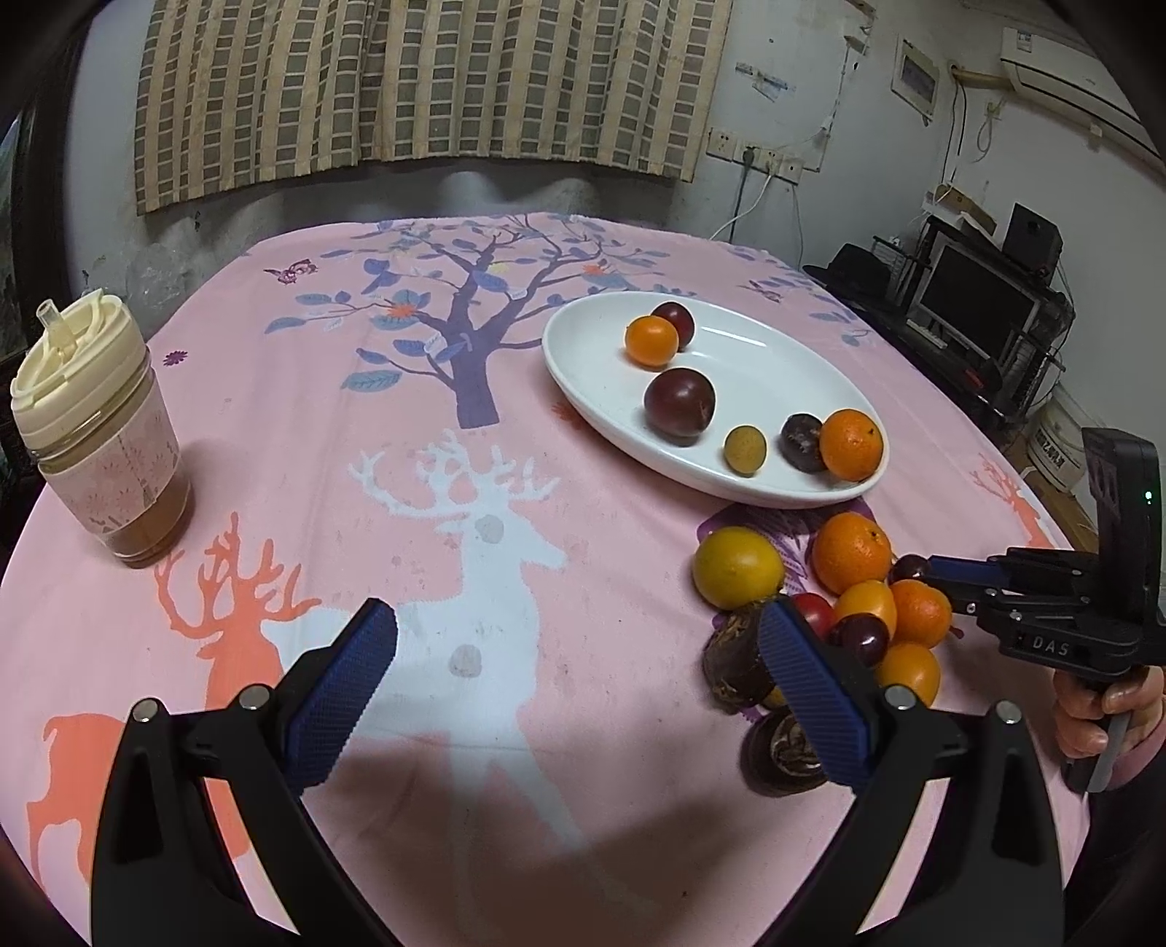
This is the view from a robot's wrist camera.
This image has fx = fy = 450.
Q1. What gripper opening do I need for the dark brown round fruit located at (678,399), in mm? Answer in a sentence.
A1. From the image, the width of the dark brown round fruit located at (678,399) is estimated at 41 millimetres.

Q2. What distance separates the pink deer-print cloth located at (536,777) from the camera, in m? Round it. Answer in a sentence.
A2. The pink deer-print cloth located at (536,777) appears at a camera distance of 0.13 metres.

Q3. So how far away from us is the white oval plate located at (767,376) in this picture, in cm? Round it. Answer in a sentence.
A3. The distance between the lens and the white oval plate located at (767,376) is 36 centimetres.

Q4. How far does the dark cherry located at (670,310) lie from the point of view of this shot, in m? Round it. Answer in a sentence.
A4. From where the picture was taken, the dark cherry located at (670,310) is about 0.34 metres away.

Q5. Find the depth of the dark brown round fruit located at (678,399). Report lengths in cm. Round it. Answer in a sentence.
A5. In camera coordinates, the dark brown round fruit located at (678,399) has a depth of 24 centimetres.

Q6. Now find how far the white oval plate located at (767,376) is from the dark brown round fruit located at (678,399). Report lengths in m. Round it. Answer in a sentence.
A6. The real-world distance between the dark brown round fruit located at (678,399) and the white oval plate located at (767,376) is approximately 0.16 metres.

